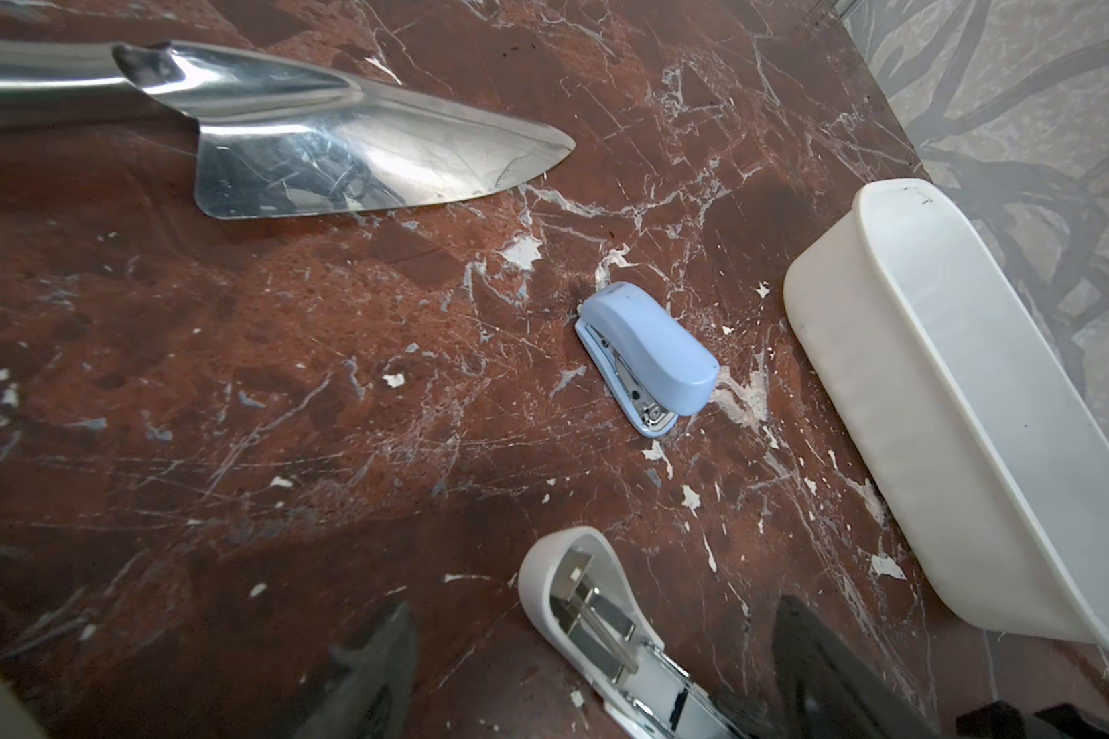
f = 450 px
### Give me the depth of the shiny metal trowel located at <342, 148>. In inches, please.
6

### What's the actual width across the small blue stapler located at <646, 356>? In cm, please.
4

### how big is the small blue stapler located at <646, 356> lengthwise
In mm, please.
58

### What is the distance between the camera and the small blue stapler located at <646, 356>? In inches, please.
7

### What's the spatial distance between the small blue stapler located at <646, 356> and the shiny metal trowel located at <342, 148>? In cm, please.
13

